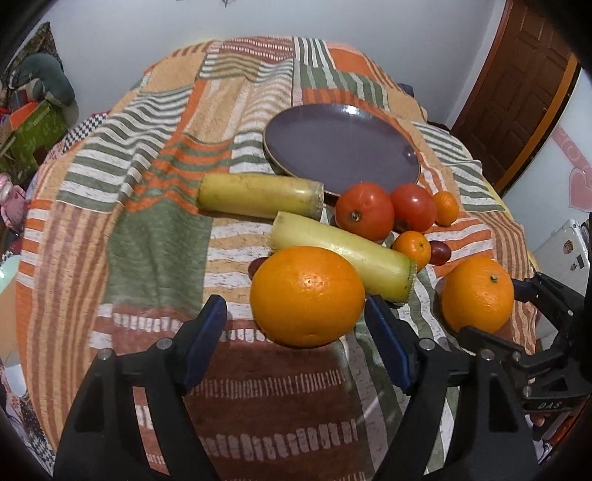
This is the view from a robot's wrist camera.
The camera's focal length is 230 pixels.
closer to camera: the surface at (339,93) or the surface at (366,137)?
The surface at (366,137).

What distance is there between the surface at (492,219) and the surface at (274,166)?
307 millimeters.

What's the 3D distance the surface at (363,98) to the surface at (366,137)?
179 millimeters.

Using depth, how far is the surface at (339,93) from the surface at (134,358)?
446 millimeters.

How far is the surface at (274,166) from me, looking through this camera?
231 millimeters.

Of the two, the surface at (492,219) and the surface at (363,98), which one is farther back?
The surface at (363,98).

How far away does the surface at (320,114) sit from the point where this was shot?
289 millimeters.

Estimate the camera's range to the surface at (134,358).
61 millimeters.

